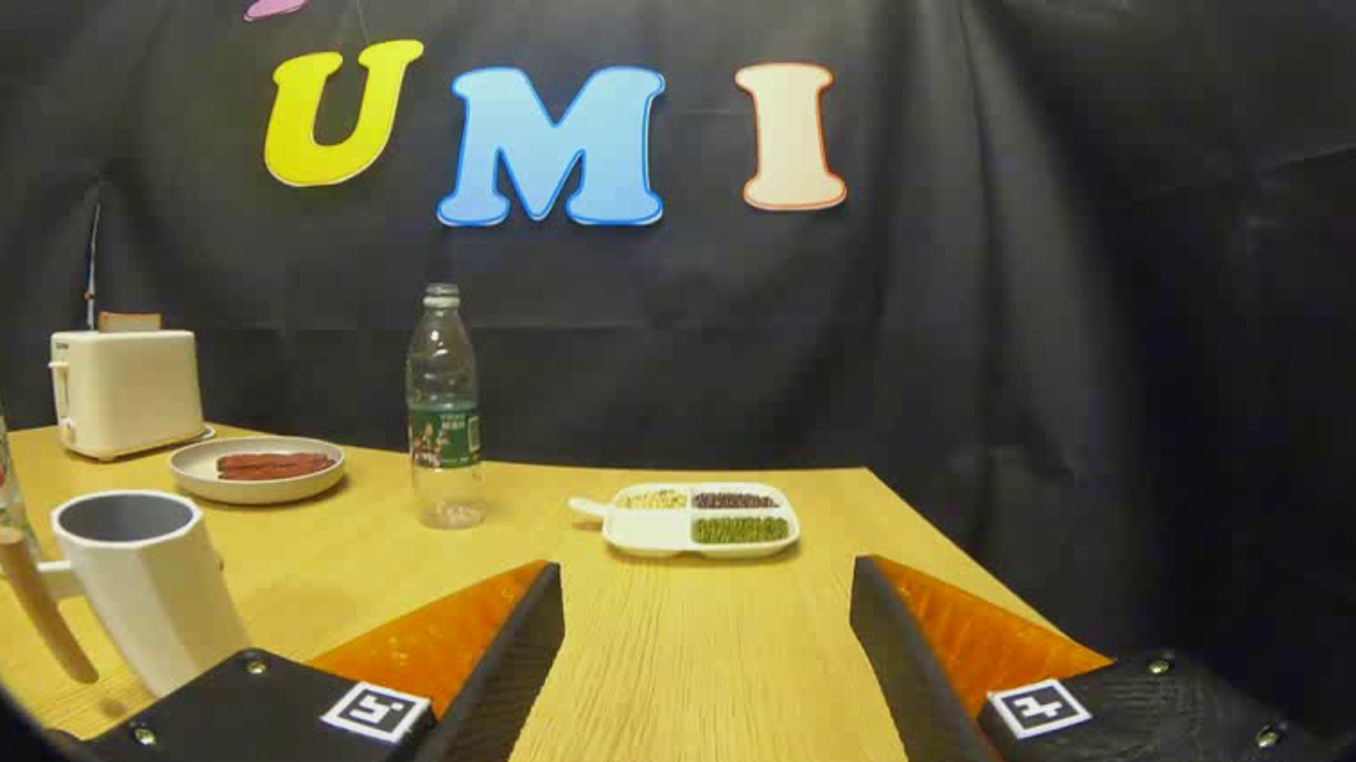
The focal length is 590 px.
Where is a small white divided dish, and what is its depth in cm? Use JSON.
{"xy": [650, 533], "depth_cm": 39.0}
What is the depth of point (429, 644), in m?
0.092
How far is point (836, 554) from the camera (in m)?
0.378
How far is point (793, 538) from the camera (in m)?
0.393
